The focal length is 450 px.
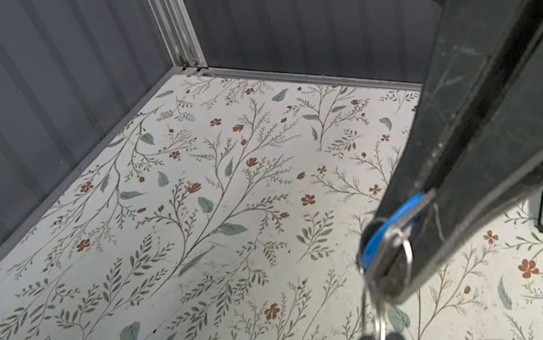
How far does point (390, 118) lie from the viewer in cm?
59.9

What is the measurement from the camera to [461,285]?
1.378 ft

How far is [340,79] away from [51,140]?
398 millimetres

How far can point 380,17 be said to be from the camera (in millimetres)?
647

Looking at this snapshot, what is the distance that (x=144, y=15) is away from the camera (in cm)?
78.4

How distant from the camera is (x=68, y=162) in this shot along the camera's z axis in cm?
71.4

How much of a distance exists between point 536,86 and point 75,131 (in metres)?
0.705

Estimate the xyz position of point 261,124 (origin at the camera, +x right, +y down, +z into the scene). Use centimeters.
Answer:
(-0.9, -6.3, 65.9)

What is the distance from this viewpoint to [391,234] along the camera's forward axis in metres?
0.104

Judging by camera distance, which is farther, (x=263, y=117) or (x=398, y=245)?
(x=263, y=117)

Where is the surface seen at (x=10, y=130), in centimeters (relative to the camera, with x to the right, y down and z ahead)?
(-30.2, -5.2, 63.3)

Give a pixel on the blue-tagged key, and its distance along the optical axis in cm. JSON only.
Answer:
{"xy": [395, 220], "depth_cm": 10.5}

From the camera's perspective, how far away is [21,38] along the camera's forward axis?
620 mm

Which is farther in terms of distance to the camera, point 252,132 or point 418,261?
point 252,132

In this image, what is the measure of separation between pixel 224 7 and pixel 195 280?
17.19 inches

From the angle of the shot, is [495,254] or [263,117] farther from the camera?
[263,117]

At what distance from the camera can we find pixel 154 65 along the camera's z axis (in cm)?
82.3

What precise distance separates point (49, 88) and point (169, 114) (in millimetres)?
150
